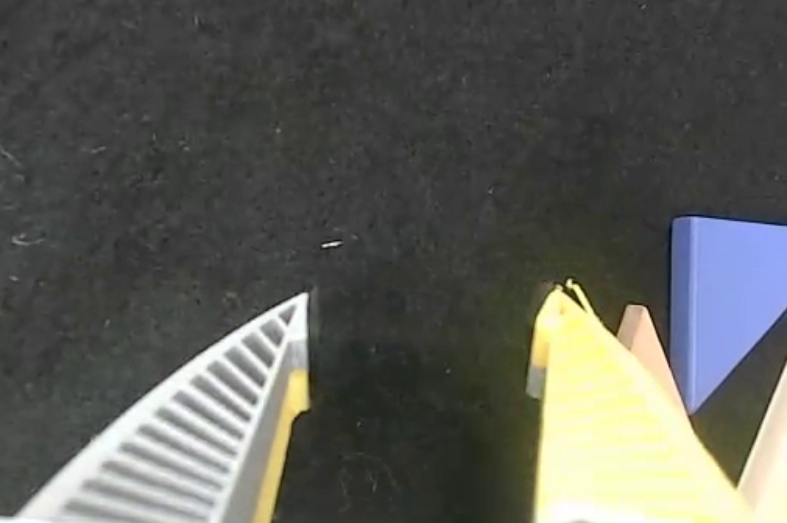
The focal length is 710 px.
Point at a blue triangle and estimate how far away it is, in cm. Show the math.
Location: (736, 288)
Edges: (670, 238), (772, 326)
Apparent size = sqrt((772 - 670)**2 + (326 - 238)**2) = 135 px
Real size ~ 3.2 cm
Distance from the camera = focal length * real size / apparent size = 710 * 3.2 / 135 = 16.8 cm
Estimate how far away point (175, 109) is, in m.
0.153
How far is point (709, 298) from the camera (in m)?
0.170
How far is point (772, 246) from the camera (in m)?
0.175
